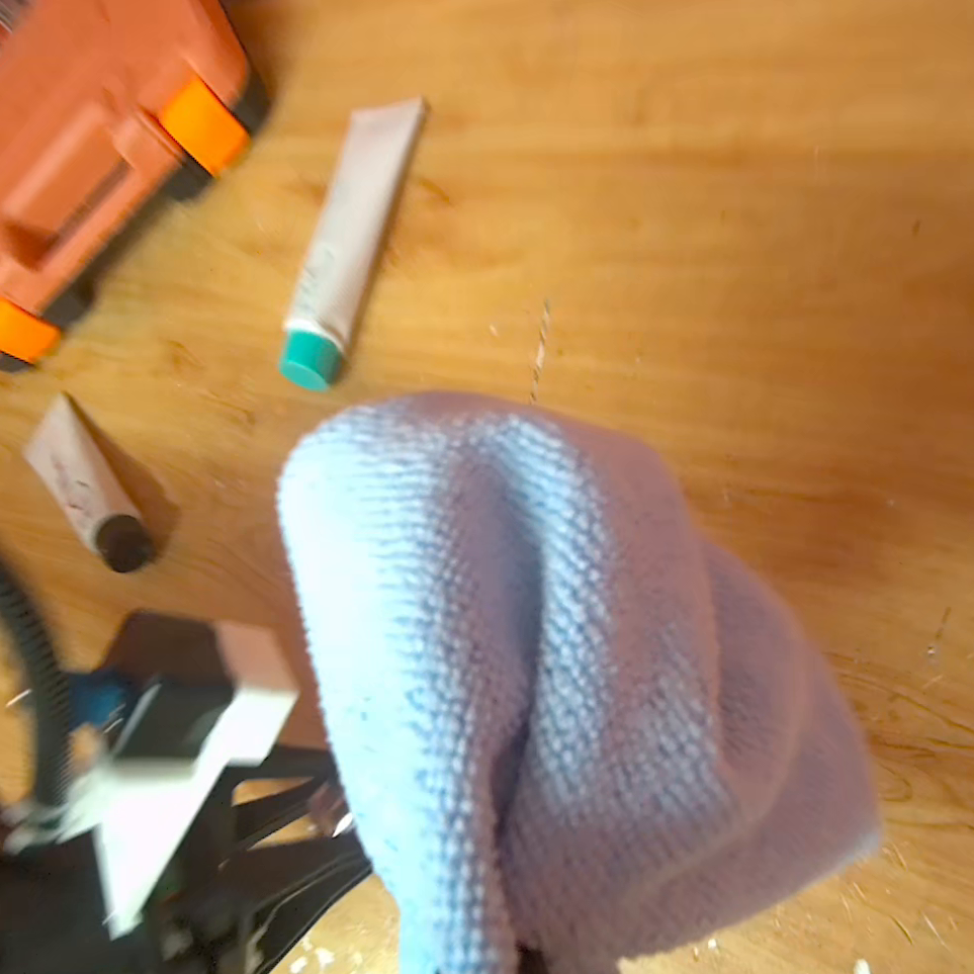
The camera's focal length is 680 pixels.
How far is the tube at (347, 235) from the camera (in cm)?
38.4
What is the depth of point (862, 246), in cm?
27.2
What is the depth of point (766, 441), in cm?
27.4
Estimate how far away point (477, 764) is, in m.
0.075
